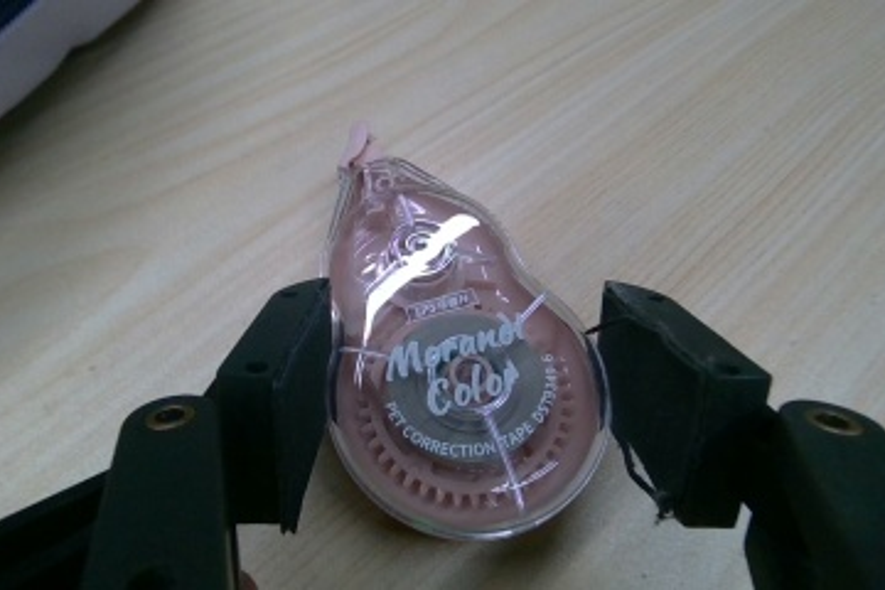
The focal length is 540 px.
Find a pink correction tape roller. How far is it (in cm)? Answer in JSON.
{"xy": [468, 406], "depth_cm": 8.5}
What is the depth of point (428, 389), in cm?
8.5
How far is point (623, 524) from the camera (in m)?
0.102
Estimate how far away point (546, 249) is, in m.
0.133
